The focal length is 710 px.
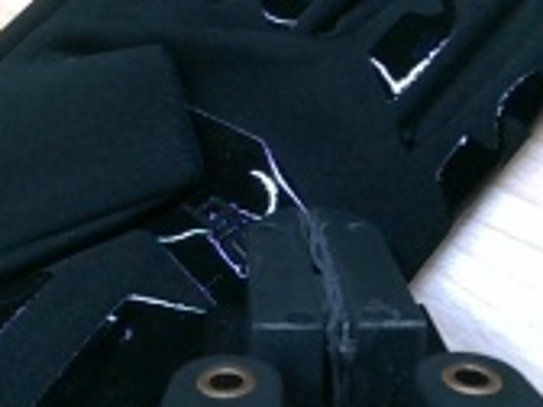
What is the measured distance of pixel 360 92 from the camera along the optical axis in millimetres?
117

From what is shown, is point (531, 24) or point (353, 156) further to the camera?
point (531, 24)

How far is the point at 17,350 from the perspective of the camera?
99 mm

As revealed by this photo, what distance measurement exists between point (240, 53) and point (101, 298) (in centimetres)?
5.1

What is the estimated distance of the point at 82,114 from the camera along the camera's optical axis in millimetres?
118

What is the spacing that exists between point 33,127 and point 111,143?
0.013 meters

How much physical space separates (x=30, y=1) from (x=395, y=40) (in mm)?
87

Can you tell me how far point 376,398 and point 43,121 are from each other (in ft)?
0.246

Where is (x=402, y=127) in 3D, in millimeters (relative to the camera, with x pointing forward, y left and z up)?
(113, -21, 12)

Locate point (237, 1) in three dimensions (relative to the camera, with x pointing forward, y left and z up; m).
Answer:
(0.138, 0.007, 0.039)

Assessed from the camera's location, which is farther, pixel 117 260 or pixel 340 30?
pixel 340 30

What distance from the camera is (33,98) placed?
0.387 ft

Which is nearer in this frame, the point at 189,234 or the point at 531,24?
the point at 189,234

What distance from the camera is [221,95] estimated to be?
124mm

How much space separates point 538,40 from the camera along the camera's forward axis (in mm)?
130

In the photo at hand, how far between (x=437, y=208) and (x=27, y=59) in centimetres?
8.2

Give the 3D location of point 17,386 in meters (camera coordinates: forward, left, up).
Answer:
(0.096, 0.035, -0.025)

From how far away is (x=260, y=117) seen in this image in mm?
120

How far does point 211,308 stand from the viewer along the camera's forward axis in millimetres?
99

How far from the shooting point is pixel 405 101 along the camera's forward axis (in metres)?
0.115
